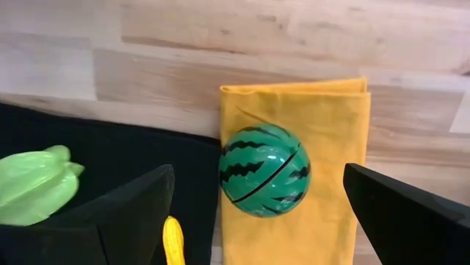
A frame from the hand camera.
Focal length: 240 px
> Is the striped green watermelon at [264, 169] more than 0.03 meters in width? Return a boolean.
True
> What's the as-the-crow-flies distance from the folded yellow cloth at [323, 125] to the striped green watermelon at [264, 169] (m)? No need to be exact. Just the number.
0.08
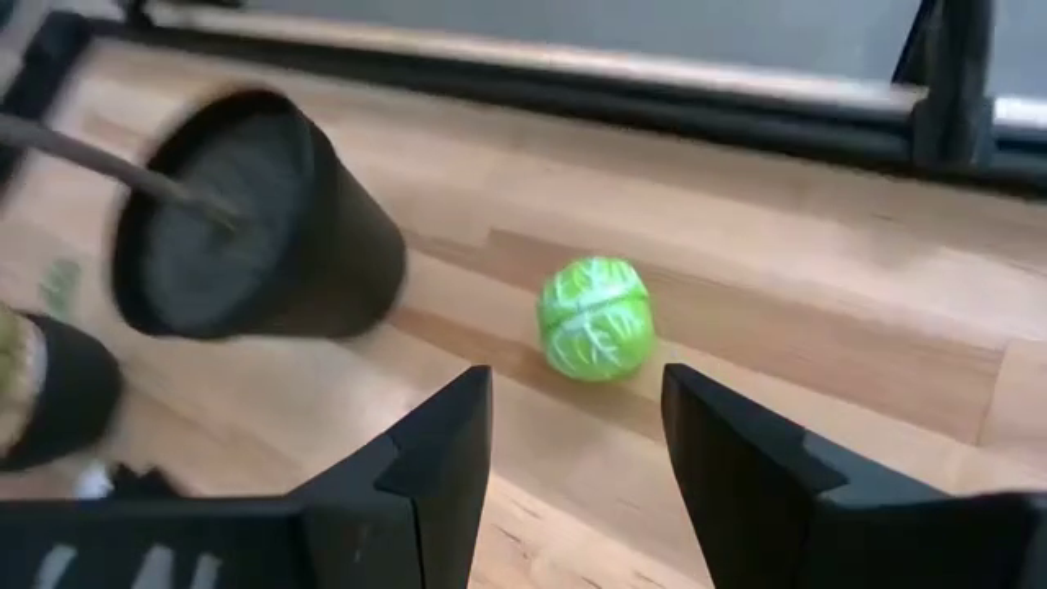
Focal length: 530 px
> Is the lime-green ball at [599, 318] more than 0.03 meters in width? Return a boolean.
True
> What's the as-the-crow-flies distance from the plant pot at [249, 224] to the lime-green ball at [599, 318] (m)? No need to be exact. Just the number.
0.16
